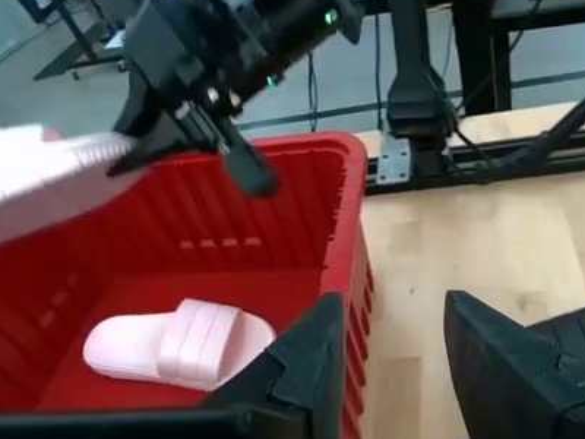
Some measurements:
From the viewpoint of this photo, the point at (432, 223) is 0.646 metres away.
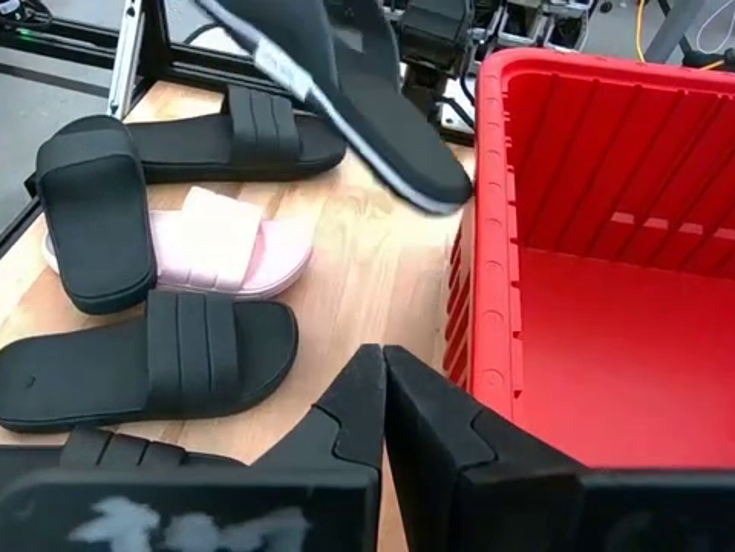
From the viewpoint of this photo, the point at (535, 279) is 0.519 metres away.
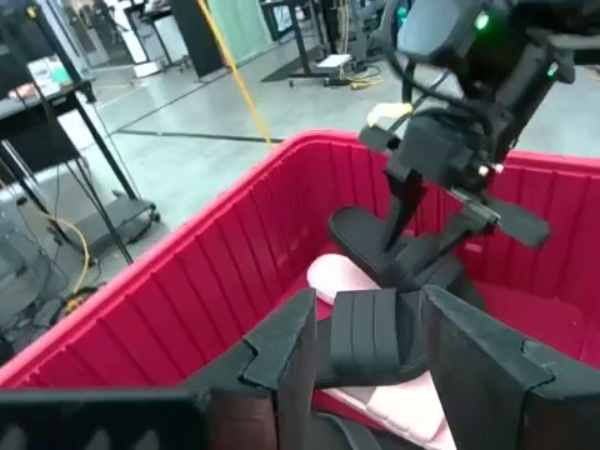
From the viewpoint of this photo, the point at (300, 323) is 0.081 metres away.
